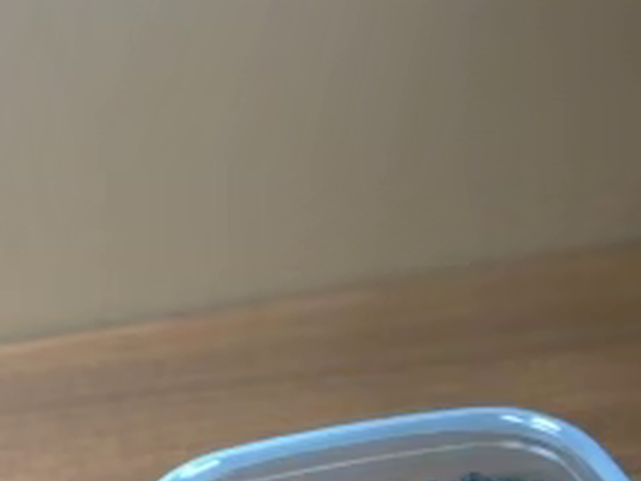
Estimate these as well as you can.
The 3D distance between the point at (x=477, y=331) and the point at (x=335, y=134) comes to 15.4 cm.
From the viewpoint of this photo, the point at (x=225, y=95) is 59.6 cm away.
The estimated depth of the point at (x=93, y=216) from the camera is 60.9 cm.
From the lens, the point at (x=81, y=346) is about 60.5 cm away.
